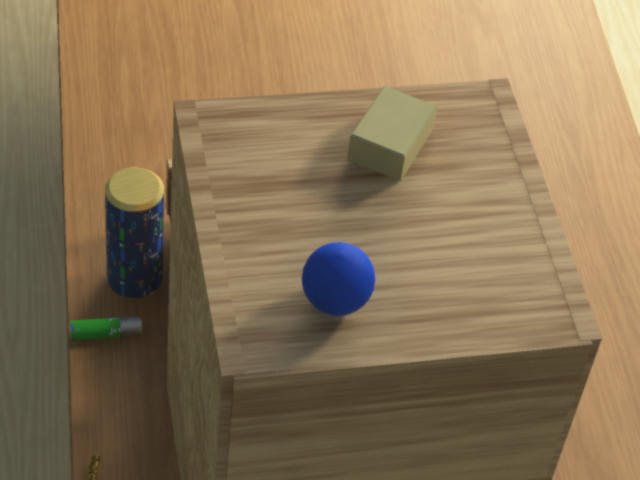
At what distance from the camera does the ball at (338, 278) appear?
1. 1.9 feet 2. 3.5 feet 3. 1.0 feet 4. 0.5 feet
2. 3.5 feet

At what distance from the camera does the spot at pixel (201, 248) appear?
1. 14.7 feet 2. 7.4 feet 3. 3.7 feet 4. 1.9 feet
3. 3.7 feet

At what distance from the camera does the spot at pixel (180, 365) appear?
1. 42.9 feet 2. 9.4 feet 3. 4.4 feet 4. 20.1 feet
3. 4.4 feet

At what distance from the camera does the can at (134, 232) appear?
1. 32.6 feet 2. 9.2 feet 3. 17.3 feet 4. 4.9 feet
4. 4.9 feet

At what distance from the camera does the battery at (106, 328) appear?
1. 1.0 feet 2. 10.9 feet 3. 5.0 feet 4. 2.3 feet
3. 5.0 feet

